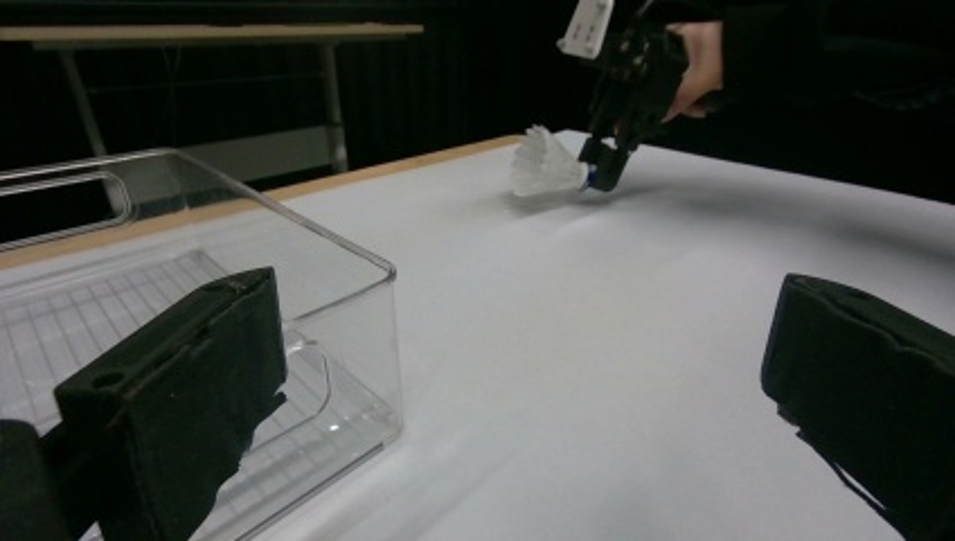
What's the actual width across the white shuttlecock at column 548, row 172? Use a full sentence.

A grasp on the white shuttlecock at column 548, row 172 requires a jaw opening of about 5.7 centimetres.

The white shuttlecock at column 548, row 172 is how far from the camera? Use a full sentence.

The camera's distance to the white shuttlecock at column 548, row 172 comes out to 44.0 centimetres.

